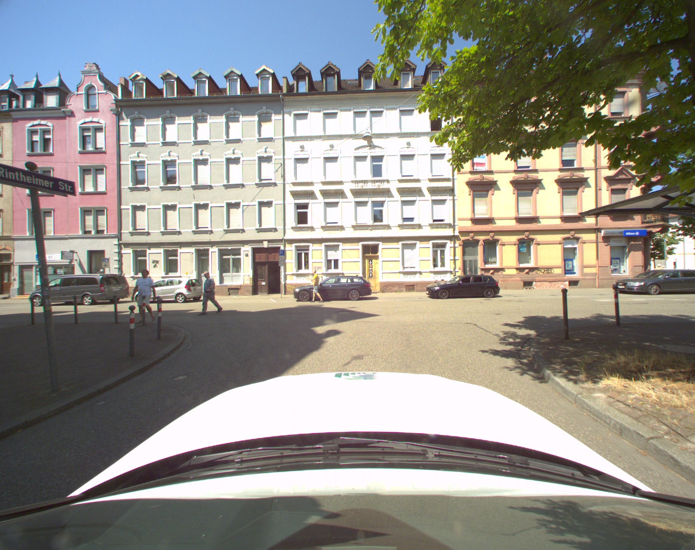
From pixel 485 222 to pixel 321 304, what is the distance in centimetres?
1459

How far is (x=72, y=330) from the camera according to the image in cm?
798

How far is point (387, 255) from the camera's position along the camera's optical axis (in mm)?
20303

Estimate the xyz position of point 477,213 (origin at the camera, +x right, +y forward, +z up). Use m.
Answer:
(9.70, 20.22, 4.60)

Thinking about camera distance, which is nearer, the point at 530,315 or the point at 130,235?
the point at 530,315

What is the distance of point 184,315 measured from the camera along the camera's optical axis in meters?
11.0

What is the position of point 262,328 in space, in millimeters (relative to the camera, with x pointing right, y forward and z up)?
(-2663, 7673, -1605)

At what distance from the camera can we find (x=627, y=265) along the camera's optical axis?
19.7 m

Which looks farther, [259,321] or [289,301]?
[289,301]

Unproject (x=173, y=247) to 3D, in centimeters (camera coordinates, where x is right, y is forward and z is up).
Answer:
(-1433, 2086, 206)

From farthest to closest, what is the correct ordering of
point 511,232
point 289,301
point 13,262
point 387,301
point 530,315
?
point 13,262, point 511,232, point 289,301, point 387,301, point 530,315

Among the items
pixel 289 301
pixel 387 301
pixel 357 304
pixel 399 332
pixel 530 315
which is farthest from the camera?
pixel 289 301

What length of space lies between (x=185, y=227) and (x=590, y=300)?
2654cm

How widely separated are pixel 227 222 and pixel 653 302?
25394 millimetres

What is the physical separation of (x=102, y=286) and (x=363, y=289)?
16413 millimetres

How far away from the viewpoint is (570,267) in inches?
792

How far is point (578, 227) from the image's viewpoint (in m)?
19.5

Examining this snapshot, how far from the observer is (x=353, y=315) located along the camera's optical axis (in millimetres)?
9214

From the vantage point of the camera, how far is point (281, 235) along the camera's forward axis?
20.6 m

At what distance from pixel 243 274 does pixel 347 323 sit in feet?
50.9

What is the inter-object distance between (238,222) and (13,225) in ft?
61.8

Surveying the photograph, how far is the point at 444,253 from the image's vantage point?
804 inches

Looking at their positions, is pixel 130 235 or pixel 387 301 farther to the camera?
pixel 130 235
